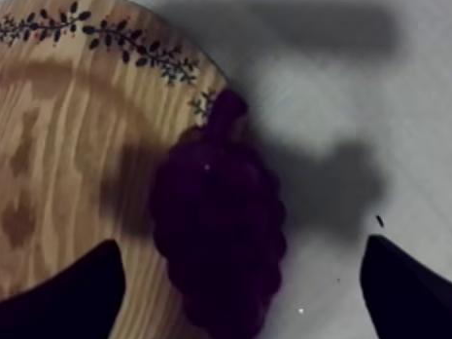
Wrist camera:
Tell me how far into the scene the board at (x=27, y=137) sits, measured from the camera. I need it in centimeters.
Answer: About 20.2 centimeters.
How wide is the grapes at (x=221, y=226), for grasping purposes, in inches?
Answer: About 2.4 inches.
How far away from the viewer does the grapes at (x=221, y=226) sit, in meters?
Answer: About 0.151 meters.
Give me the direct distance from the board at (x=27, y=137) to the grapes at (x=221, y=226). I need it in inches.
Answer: About 5.6 inches.
